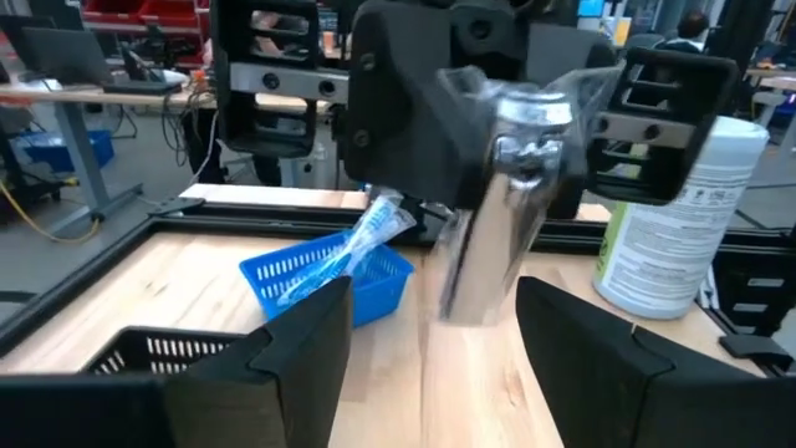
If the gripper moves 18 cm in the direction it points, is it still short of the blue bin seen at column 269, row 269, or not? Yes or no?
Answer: Yes.
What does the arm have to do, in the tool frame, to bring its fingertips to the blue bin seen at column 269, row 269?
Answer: 16 cm left; 14 cm down; 30 cm forward.
